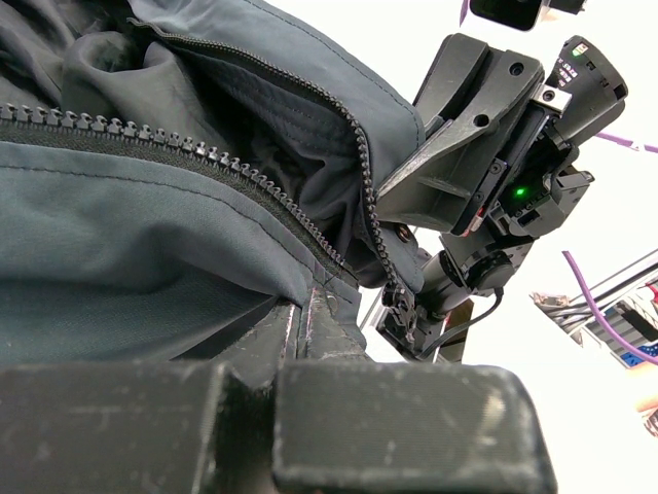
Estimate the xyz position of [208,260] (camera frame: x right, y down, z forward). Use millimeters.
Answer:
(-34, 3, 122)

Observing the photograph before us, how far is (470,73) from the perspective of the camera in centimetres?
21.2

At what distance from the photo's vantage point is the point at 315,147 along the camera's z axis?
0.192 m

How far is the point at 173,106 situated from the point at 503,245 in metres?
0.314

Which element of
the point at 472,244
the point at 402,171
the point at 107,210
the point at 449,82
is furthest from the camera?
the point at 472,244

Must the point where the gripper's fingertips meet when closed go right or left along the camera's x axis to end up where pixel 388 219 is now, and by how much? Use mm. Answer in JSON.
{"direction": "right", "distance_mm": 38}

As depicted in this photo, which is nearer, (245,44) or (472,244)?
(245,44)

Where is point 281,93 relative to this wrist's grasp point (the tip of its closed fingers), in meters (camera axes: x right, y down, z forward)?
(-0.013, -0.090, 0.038)

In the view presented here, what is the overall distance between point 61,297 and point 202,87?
0.133m

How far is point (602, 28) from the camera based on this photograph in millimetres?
488

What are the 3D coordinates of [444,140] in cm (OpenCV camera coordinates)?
(6.0, -5.4, 19.6)

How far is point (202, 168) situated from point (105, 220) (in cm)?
3.2

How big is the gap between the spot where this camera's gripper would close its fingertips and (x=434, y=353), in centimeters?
33.7

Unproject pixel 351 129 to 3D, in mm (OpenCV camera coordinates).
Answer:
(13, -53, 177)

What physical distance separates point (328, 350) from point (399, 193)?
0.395ft

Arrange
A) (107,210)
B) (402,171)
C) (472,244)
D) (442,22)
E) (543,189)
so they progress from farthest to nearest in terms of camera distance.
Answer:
(442,22)
(472,244)
(543,189)
(402,171)
(107,210)

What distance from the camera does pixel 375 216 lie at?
0.556 ft

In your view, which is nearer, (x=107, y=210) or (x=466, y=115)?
(x=107, y=210)

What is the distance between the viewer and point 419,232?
62.7 cm

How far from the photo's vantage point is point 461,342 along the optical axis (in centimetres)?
50.5

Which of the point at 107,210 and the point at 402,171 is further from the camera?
the point at 402,171

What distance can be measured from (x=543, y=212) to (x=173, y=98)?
0.963ft

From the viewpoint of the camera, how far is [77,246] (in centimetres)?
11.5

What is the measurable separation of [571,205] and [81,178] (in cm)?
35.1

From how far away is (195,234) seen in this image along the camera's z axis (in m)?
0.115

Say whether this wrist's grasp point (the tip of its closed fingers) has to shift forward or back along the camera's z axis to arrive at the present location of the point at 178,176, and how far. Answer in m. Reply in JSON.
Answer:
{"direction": "back", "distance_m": 0.038}

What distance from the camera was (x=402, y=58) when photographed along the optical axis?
646 millimetres
